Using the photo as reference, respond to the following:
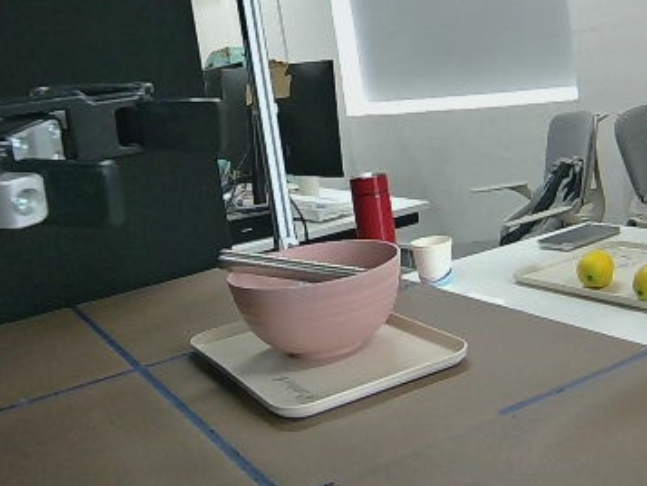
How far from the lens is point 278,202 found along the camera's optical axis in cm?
145.7

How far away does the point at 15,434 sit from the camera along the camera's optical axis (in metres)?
0.853

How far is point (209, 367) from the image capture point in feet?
3.158

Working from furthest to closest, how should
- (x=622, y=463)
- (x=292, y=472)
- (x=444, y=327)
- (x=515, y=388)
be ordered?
(x=444, y=327), (x=515, y=388), (x=292, y=472), (x=622, y=463)

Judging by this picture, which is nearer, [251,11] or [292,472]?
[292,472]

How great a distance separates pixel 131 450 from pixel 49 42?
2.589 feet

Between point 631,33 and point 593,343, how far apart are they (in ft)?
8.084

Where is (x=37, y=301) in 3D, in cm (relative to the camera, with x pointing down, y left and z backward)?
(9.4, 45.8, -133.7)

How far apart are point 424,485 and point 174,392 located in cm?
35.4

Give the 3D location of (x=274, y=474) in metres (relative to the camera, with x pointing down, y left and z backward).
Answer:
(0.184, 0.039, -0.685)

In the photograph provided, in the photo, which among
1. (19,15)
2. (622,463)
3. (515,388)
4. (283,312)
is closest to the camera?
(622,463)

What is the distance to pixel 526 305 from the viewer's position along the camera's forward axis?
1324 mm

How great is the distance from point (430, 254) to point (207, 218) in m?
0.395

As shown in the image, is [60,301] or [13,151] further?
[60,301]

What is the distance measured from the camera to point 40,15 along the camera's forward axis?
130.1 centimetres

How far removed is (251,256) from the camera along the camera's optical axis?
3.124 ft

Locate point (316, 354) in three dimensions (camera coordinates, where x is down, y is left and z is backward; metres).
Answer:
(0.117, 0.008, -0.895)

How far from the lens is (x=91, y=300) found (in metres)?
1.407

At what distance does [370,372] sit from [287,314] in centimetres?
10.2

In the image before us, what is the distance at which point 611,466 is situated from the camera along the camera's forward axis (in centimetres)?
62.1

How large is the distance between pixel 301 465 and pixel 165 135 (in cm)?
39.4

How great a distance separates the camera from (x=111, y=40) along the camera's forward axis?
1.365m

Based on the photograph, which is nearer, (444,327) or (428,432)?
(428,432)
